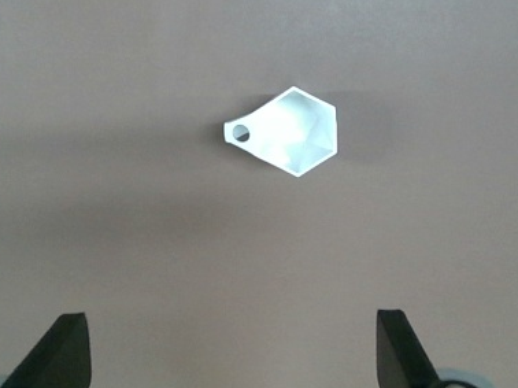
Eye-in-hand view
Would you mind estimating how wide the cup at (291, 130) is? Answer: approx. 9.5 centimetres
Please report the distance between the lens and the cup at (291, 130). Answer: approx. 56.3 centimetres
